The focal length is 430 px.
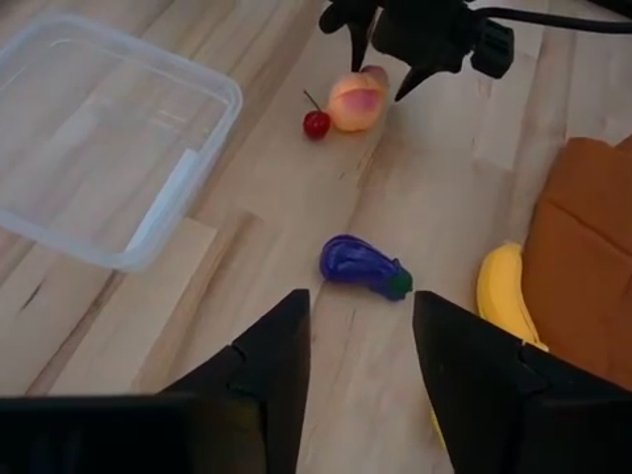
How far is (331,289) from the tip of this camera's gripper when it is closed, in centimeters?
22.6

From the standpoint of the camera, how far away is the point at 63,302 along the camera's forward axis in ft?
0.972

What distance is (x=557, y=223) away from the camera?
0.390 metres

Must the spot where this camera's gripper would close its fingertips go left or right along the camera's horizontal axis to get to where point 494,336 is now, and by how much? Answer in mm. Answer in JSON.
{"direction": "right", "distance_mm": 20}

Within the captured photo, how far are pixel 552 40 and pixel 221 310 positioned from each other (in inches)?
21.92

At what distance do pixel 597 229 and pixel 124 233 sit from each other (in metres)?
0.416

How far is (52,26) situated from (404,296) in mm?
398

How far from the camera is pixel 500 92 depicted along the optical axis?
1.530ft

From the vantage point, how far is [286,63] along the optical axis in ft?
1.400

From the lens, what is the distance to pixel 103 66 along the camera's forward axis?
0.387 metres

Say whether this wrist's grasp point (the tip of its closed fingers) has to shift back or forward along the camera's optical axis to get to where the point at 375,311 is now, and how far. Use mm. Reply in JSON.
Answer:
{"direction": "forward", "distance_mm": 223}

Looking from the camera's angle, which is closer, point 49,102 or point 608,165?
point 49,102

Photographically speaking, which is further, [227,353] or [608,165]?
[608,165]

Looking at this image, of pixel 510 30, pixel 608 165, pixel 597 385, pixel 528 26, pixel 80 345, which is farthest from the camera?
pixel 528 26

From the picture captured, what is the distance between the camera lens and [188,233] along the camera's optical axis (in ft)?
1.093

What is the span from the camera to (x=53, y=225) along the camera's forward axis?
31.8 centimetres

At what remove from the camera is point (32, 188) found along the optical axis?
1.073 ft

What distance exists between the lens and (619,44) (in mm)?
597

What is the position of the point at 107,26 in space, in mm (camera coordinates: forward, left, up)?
(408, 198, 199)

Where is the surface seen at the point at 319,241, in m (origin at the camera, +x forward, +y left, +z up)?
(0.349, -0.003, -0.004)

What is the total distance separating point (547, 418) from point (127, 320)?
295 mm

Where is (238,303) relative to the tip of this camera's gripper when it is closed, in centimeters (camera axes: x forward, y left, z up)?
(20.7, 6.9, -2.9)

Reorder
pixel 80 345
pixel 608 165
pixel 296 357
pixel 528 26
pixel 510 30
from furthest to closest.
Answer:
pixel 528 26, pixel 608 165, pixel 510 30, pixel 80 345, pixel 296 357

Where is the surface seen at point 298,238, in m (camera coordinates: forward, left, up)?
(0.347, 0.014, -0.002)

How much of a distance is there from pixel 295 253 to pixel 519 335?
0.181 meters

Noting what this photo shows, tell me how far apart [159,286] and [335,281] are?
0.128 m

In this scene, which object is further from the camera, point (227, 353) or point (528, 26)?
point (528, 26)
